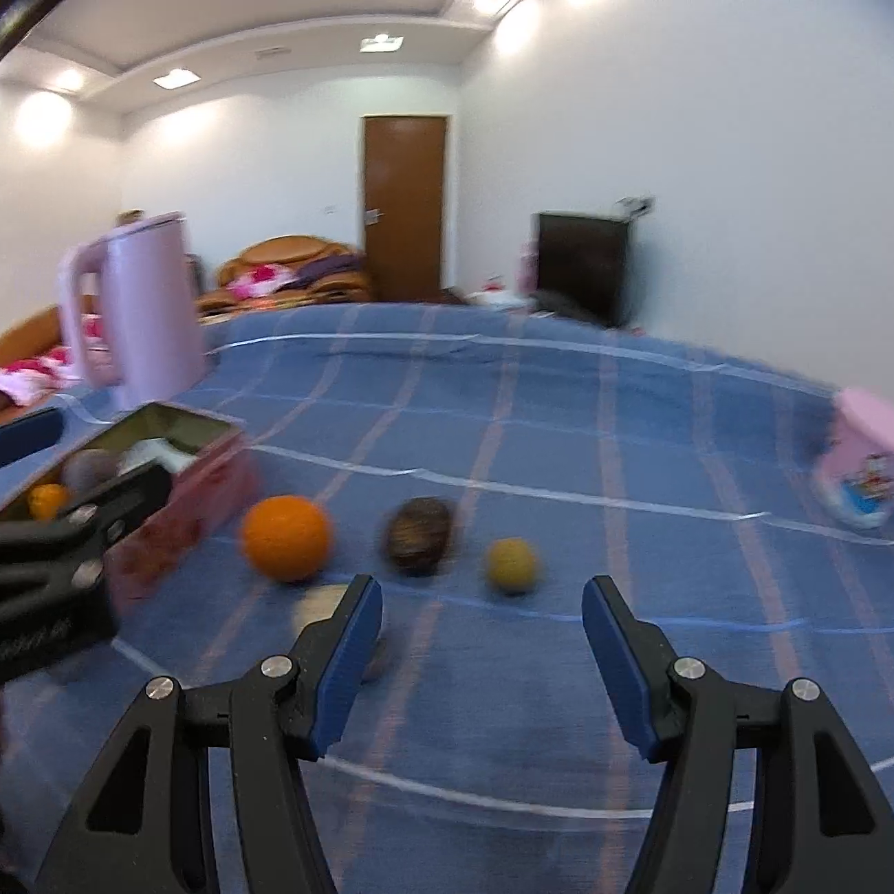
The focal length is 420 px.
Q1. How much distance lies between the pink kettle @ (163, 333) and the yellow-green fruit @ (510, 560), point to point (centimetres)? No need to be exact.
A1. roughly 44 centimetres

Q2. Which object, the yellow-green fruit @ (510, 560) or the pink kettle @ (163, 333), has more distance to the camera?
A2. the pink kettle

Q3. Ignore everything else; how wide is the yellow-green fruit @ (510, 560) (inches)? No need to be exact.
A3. roughly 1 inch

